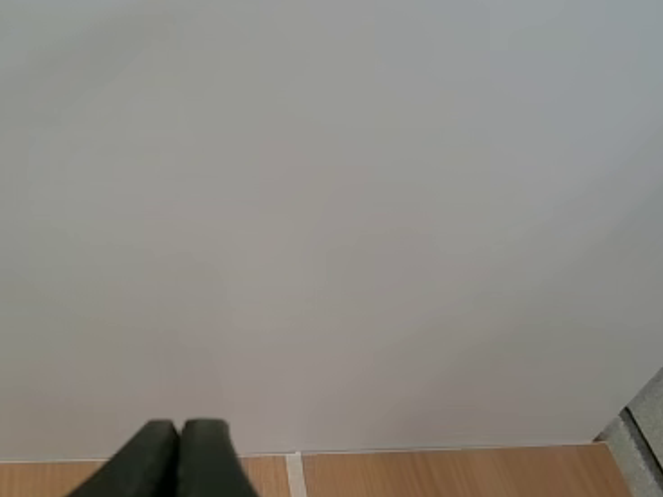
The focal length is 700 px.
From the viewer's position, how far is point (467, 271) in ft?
1.34

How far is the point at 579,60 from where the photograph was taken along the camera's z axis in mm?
317

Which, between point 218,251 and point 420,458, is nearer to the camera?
point 218,251

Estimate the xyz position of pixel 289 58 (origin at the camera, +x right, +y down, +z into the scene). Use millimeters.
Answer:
(-18, -78, 286)

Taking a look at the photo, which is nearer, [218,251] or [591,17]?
[591,17]

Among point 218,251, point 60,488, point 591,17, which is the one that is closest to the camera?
point 591,17

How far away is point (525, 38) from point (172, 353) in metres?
0.26

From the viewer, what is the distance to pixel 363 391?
1.578ft

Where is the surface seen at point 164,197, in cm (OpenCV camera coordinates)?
(-7.9, -2.4, 32.5)

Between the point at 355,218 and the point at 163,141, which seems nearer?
the point at 163,141

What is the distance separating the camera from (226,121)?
302 mm

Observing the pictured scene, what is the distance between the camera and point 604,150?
0.36 metres

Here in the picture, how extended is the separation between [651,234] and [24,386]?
0.38m

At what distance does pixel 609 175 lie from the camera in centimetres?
37.3

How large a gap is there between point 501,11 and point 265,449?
351mm

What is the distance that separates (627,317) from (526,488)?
6.56 inches

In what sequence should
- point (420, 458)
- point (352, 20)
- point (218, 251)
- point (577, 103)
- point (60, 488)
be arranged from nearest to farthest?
point (352, 20), point (577, 103), point (218, 251), point (60, 488), point (420, 458)

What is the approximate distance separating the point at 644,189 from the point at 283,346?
0.22 meters

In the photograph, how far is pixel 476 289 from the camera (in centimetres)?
42.2

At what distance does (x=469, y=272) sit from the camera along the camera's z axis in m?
0.41

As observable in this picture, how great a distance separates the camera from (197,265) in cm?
36.2

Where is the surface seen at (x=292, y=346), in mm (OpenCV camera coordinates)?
(-24, 60, 428)

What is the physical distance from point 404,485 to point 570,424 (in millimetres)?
146
